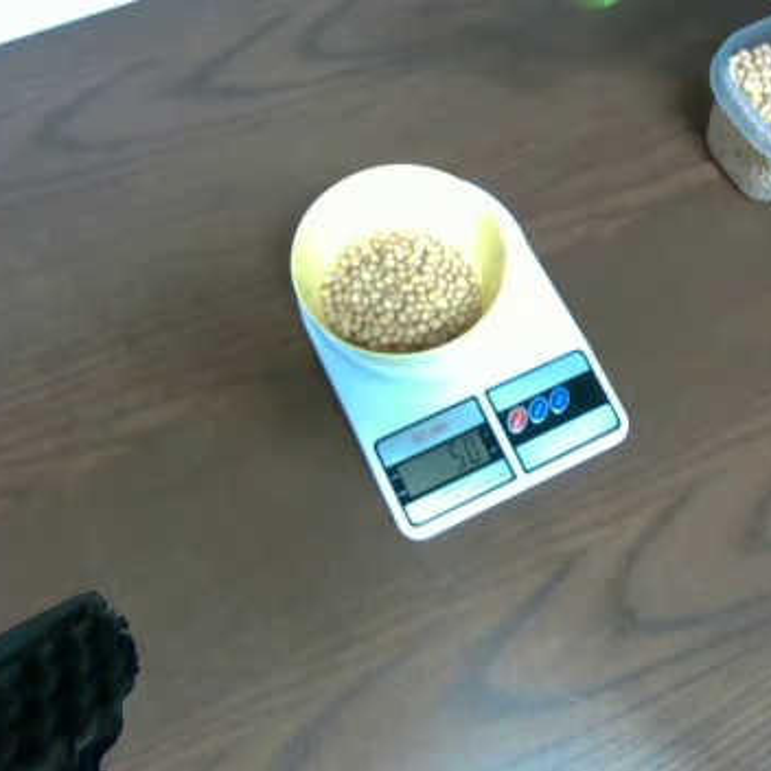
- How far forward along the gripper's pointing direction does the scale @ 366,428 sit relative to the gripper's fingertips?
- 29.3 cm.
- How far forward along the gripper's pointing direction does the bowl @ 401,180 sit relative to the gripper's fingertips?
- 34.9 cm.
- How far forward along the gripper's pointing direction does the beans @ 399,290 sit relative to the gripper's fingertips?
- 33.1 cm.
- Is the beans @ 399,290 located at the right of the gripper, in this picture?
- No.
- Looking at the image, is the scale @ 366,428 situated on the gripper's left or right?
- Left.
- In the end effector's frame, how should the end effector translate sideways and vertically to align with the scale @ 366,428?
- Left: 6.0 cm, down: 12.8 cm.
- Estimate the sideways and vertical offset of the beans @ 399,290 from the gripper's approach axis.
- Left: 4.1 cm, down: 5.7 cm.
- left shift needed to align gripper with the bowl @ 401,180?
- Yes.
